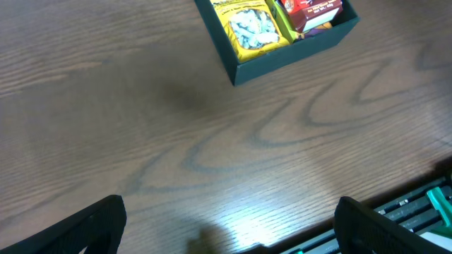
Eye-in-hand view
Estimate the distance from the fingertips to the yellow packet.
(1) 67 cm
(2) 47 cm
(3) 33 cm
(3)

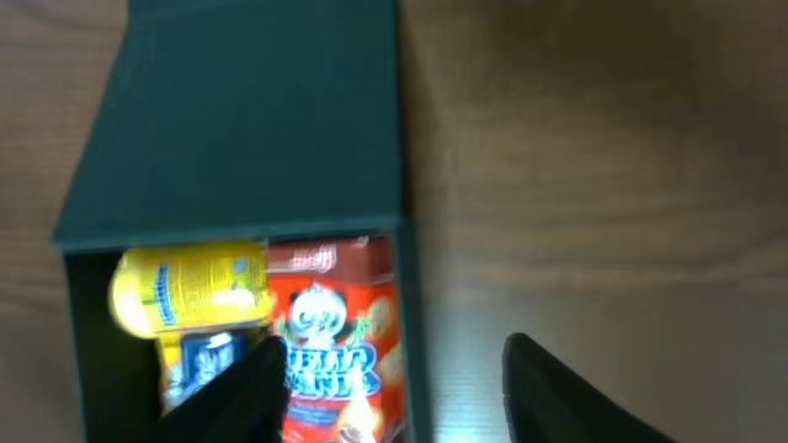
Estimate the distance from the fingertips to the red Meiji panda packet.
(1) 11 cm
(2) 8 cm
(3) 4 cm
(4) 5 cm
(1)

